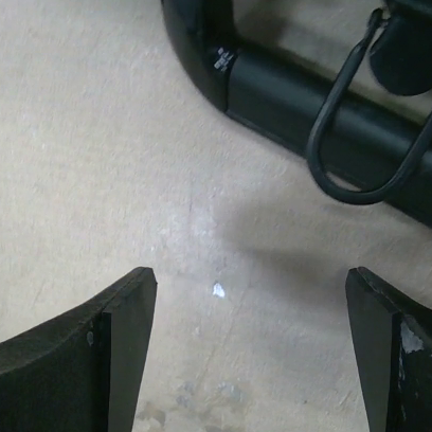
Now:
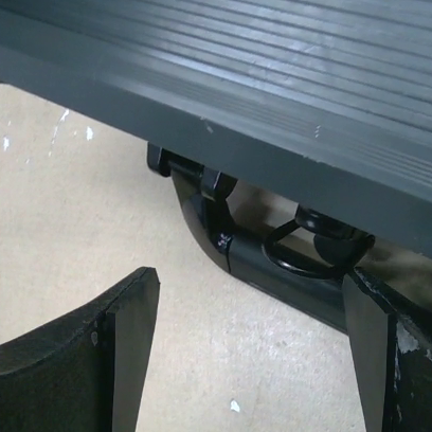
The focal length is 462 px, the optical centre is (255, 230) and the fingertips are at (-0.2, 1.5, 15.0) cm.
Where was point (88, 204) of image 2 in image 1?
[16, 13]
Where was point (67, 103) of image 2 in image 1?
out of view
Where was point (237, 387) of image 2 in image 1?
[223, 267]
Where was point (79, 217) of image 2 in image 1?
[5, 32]
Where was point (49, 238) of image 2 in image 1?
out of view
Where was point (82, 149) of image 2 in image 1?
out of view
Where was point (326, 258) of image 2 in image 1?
[384, 79]
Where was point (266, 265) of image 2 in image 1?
[282, 99]
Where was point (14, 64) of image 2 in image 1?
out of view
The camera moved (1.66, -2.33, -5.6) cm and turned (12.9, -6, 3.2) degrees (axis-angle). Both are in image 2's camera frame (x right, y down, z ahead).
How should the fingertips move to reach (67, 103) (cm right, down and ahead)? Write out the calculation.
Same point in image 1: out of view, so can't triangulate
Depth ≈ 13.6 cm
Right of the camera = (x − centre x) × depth ÷ focal length = (67 − 255) × 13.6 ÷ 462 = -5.5 cm
Down from the camera = (y − centre y) × depth ÷ focal length = (103 − 230) × 13.6 ÷ 462 = -3.7 cm
From the fingertips = (right, down, depth) − fingertips = (-5.5, -3.7, 13.6) − (-0.2, 1.5, 15.0) = (-5.3, -5.2, -1.4) cm
Between the fingers? no
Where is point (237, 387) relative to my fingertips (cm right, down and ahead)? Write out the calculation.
Same point in image 1: (223, 267)
Lens distortion: small
With the camera's turn undone = (223, 267) rotated by (-12.9, 6, -3.2) degrees = (276, 376)
Disparity in x = 276 − 237 = 39 px
Pixels from centre = 276 − 255 = 21 px
Depth = (focal length × move right − pixels from centre × move ahead) ÷ disparity = (462 × 1.66 − 21 × (-5.6)) ÷ 39 = (766.92 − (-117.6)) ÷ 39 = 884.52 ÷ 39 = 22.7 cm
Right of the camera = (x − centre x) × depth ÷ focal length = (237 − 255) × 22.7 ÷ 462 = -0.9 cm
Down from the camera = (y − centre y) × depth ÷ focal length = (387 − 230) × 22.7 ÷ 462 = 7.7 cm
From the fingertips = (right, down, depth) − fingertips = (-0.9, 7.7, 22.7) − (-0.2, 1.5, 15.0) = (-0.7, 6.2, 7.7) cm
Between the fingers? no
